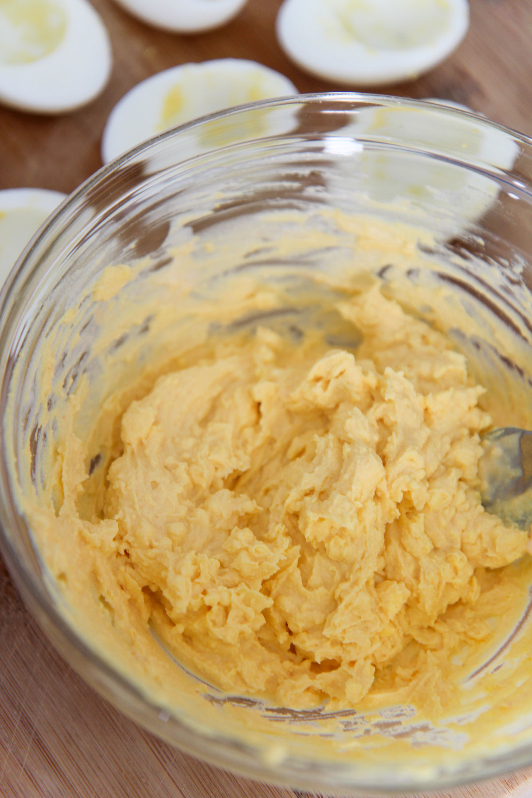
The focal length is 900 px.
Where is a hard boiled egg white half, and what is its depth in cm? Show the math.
Position in the image: (194, 103)
Edges: (106, 123), (291, 82)
Span in the image = √((291 - 106)² + (123 - 82)²) = 189 px
True span ≈ 5.2 cm
Distance from the camera = focal length × true span / span in the image = 900 × 5.2 / 189 = 24.8 cm
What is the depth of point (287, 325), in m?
0.230
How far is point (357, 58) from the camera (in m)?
0.251
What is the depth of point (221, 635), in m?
0.189
